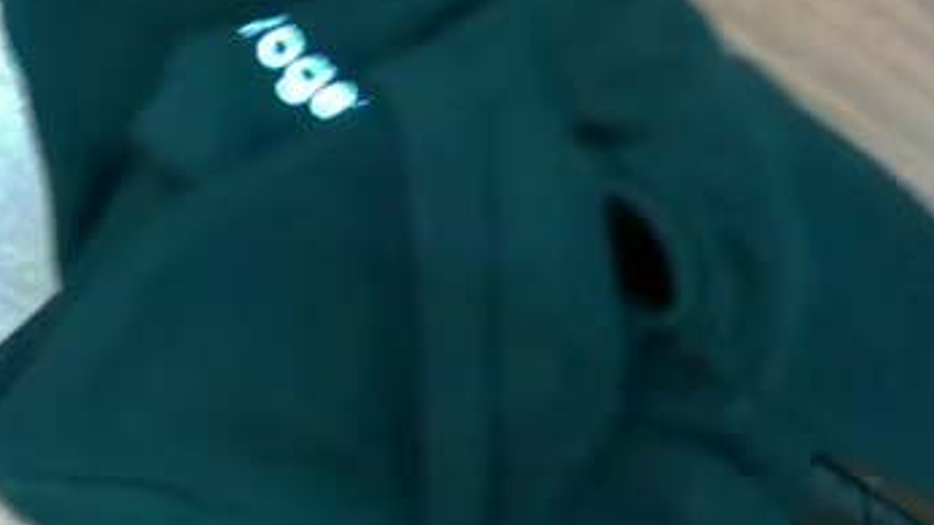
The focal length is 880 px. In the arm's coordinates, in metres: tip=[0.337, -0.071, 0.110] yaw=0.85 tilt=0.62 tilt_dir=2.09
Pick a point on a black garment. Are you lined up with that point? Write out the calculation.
Black garment: pixel (668, 254)
Going straight down, the gripper lands at: (262, 388)
Gap right in the image ≈ 0.103 m
Gap up in the image ≈ 0.034 m
Image right, in the arm's axes = (cos(yaw), sin(yaw)) = (cos(0.85), sin(0.85)) = (0.660, 0.751)
Image up, in the arm's axes = (-sin(yaw), cos(yaw)) = (-0.751, 0.660)
Move = gap right × image right + gap up × image up = 0.103 × (0.660, 0.751) + 0.034 × (-0.751, 0.660) = (0.042, 0.100) m
Goal = tip + move = (0.337, -0.071) + (0.042, 0.100) = (0.379, 0.029) m
Distance to move = √(0.042² + 0.100²) = 0.108 m
Lined up (within 0.02 m)? 0.108 ≥ 0.02, so no
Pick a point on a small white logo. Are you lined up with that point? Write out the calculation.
Small white logo: pixel (281, 49)
Going straight down, the gripper lands at: (262, 388)
Gap right in the image ≈ 0.003 m
Gap up in the image ≈ 0.083 m
Image right, in the arm's axes = (cos(yaw), sin(yaw)) = (cos(0.85), sin(0.85)) = (0.660, 0.751)
Image up, in the arm's axes = (-sin(yaw), cos(yaw)) = (-0.751, 0.660)
Move = gap right × image right + gap up × image up = 0.003 × (0.660, 0.751) + 0.083 × (-0.751, 0.660) = (-0.060, 0.057) m
Goal = tip + move = (0.337, -0.071) + (-0.060, 0.057) = (0.277, -0.014) m
Distance to move = √((-0.060)² + 0.057²) = 0.083 m
Lined up (within 0.02 m)? 0.083 ≥ 0.02, so no
